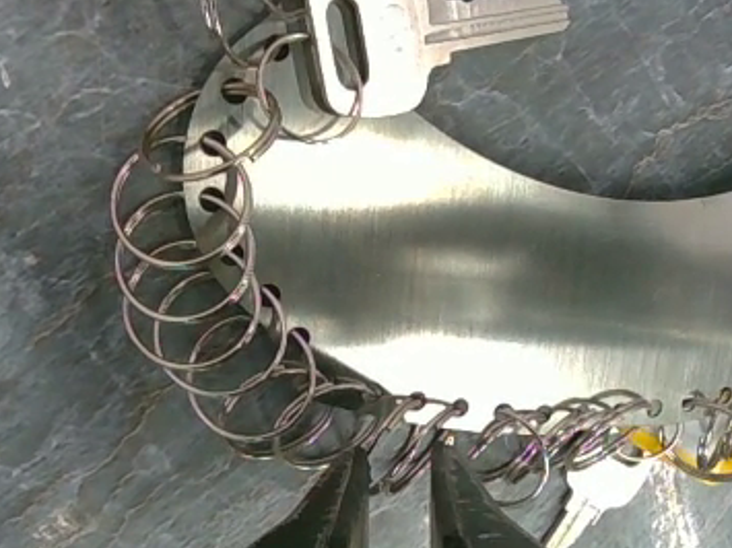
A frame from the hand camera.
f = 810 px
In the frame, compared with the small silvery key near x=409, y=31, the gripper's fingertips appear lower.
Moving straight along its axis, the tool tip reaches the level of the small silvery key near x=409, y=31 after 4.8 cm.
